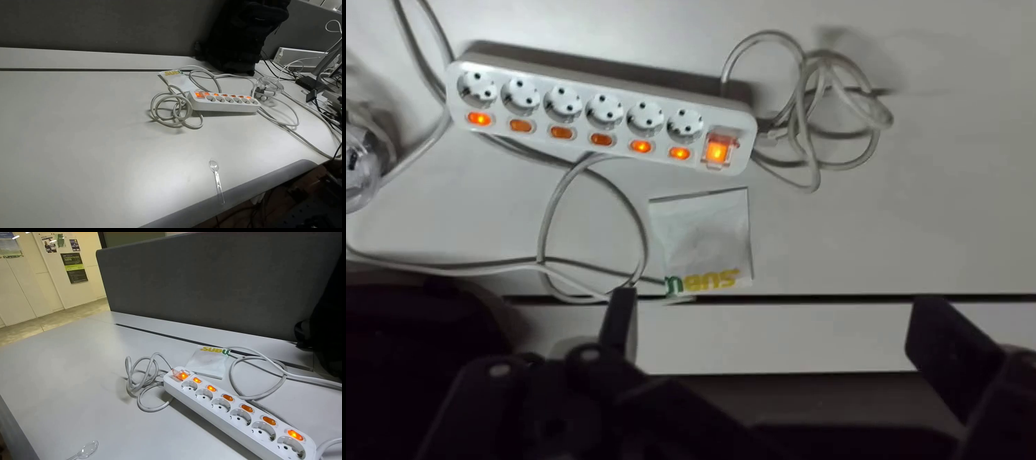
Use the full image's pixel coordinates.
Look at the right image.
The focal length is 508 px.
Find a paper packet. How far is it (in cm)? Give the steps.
Location: (702, 240)
Opposite edges: (651, 247), (750, 236)
Span in pixels = sqrt((750 - 651)^2 + (247 - 236)^2) = 100 px
True span ≈ 13.2 cm
Distance from the camera = focal length * true span / span in pixels = 508 * 13.2 / 100 = 67.1 cm
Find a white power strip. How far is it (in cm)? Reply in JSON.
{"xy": [583, 114], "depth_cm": 51.8}
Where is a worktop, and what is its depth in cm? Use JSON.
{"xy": [961, 207], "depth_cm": 66.8}
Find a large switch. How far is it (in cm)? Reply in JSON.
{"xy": [717, 151], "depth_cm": 54.2}
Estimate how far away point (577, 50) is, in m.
0.523
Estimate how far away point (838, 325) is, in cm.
78.3
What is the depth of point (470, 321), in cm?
65.2
